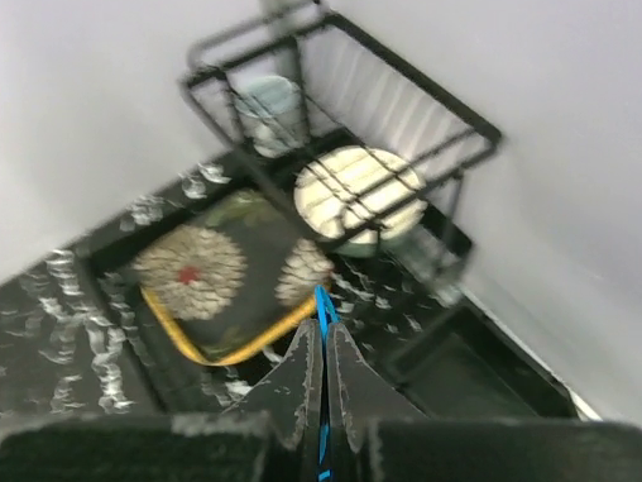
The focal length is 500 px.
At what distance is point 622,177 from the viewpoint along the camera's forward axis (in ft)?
1.222

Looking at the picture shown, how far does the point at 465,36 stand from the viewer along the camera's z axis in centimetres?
43.3

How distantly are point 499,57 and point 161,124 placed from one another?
1.533ft

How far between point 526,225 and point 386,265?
0.652 ft

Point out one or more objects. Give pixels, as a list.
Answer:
- blue cable [325,309]
- white dish [357,195]

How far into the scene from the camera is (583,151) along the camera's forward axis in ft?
1.283

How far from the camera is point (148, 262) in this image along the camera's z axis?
0.629 meters

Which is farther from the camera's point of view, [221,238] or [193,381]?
[221,238]

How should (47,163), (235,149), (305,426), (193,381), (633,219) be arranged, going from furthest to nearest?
(47,163), (193,381), (235,149), (633,219), (305,426)

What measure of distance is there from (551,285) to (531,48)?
24.6cm

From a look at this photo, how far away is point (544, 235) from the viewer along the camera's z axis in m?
0.481

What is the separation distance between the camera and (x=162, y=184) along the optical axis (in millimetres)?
769

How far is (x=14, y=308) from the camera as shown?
678 millimetres

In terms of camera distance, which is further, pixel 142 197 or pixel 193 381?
pixel 142 197

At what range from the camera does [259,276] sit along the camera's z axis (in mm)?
617

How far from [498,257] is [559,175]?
162mm

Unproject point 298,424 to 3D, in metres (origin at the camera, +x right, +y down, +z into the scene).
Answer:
(-0.003, 0.028, 0.074)

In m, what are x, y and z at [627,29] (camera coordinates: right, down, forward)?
(0.195, -0.134, 0.316)
